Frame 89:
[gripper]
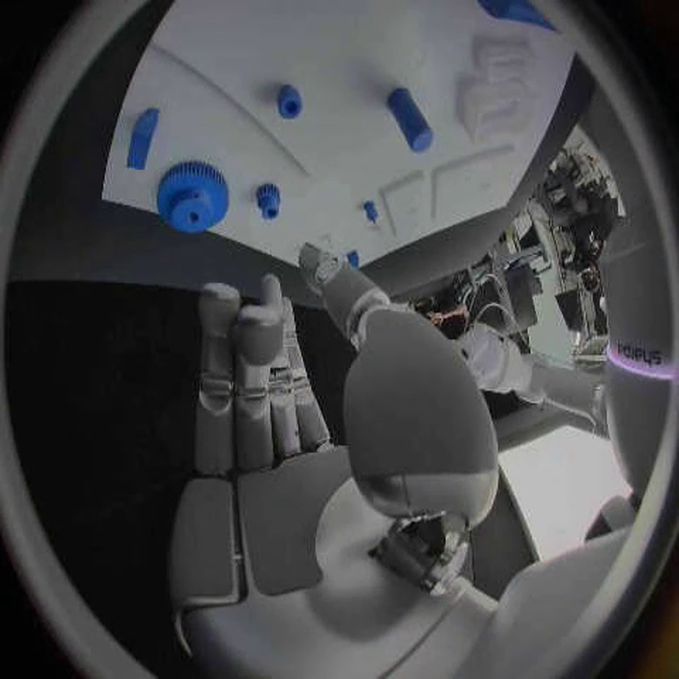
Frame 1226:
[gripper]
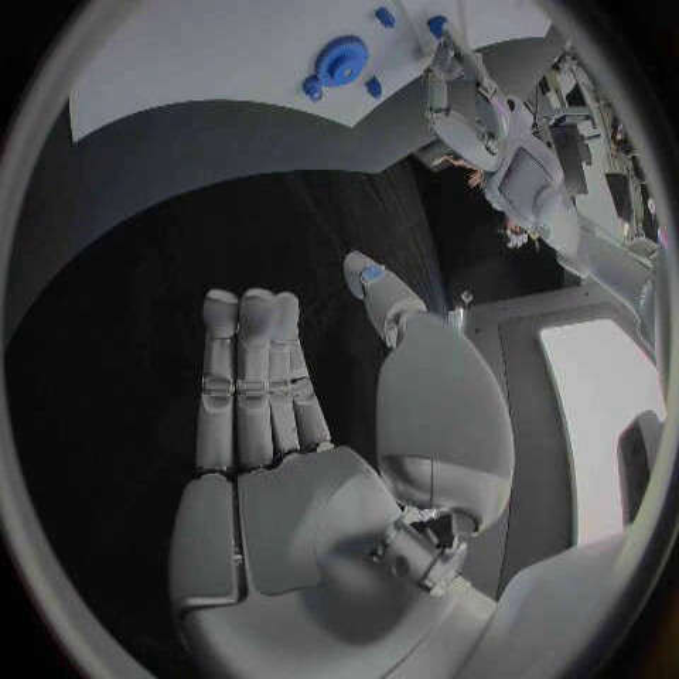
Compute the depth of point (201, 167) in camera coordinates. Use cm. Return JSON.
{"result_cm": 18.3}
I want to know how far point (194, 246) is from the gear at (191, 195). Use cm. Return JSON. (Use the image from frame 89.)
{"result_cm": 10.1}
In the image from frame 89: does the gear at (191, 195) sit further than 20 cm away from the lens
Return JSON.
{"result": false}
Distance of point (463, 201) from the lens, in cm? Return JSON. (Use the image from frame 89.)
{"result_cm": 22.3}
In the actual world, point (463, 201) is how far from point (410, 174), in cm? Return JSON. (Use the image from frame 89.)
{"result_cm": 12.5}
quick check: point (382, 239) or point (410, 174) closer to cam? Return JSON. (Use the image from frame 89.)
{"result": "point (410, 174)"}
